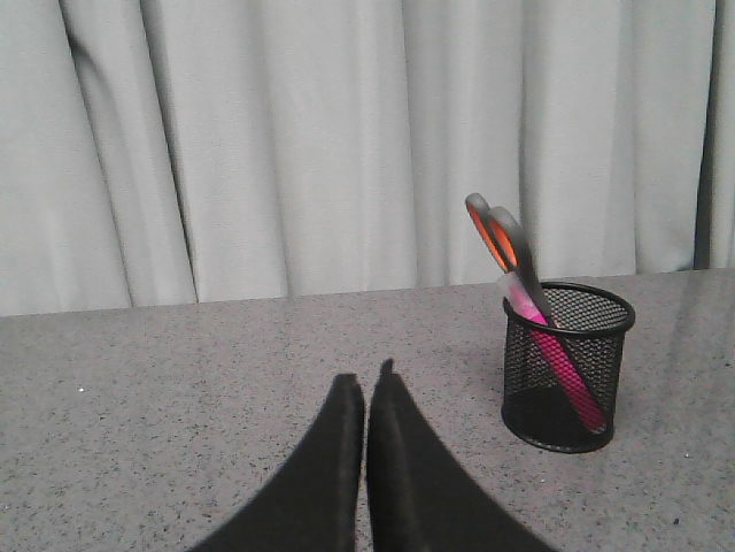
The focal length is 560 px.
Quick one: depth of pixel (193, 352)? Looks like 54.6 centimetres.
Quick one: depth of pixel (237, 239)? Looks like 64.1 centimetres.
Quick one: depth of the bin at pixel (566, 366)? Looks like 38.2 centimetres.
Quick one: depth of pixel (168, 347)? Looks like 55.6 centimetres.
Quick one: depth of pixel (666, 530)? Looks like 33.3 centimetres.
